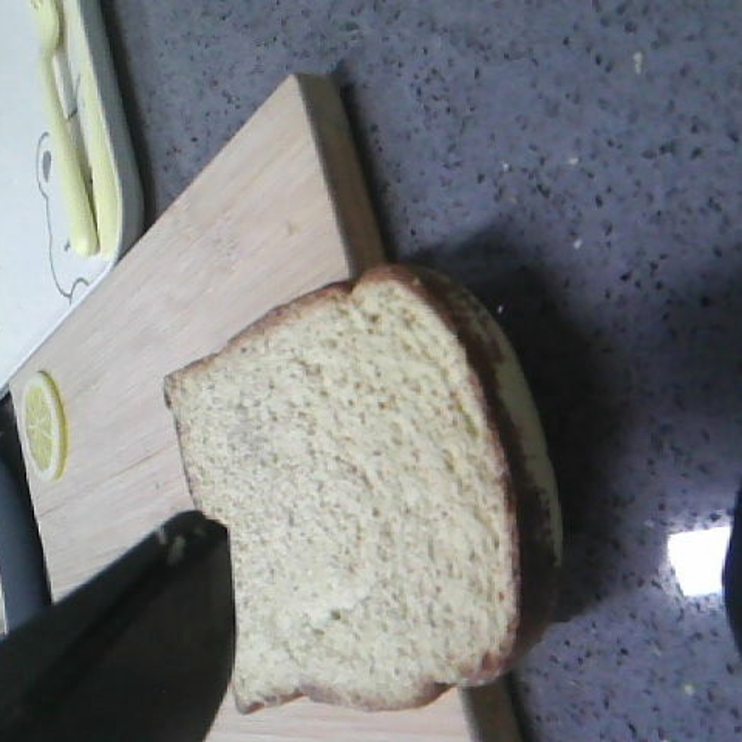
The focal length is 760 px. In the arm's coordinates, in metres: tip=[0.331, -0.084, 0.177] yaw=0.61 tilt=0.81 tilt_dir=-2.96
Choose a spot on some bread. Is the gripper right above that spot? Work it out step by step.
Bread: pixel (360, 436)
Spot straight below the gripper: (697, 481)
Error right in the picture ≈ -0.074 m
Error up in the picture ≈ 0.007 m
Picture right, in the arm's axes = (cos(yaw), sin(yaw)) = (cos(0.61), sin(0.61)) = (0.820, 0.573)
Picture up, in the arm's axes = (-sin(yaw), cos(yaw)) = (-0.573, 0.820)
Move = error right × picture right + error up × picture up = -0.074 × (0.820, 0.573) + 0.007 × (-0.573, 0.820) = (-0.065, -0.037) m
Target = tip + move = (0.331, -0.084) + (-0.065, -0.037) = (0.266, -0.121) m
Distance to move = √((-0.065)² + (-0.037)²) = 0.075 m
Lined up (within 0.02 m)? 0.075 ≥ 0.02, so no
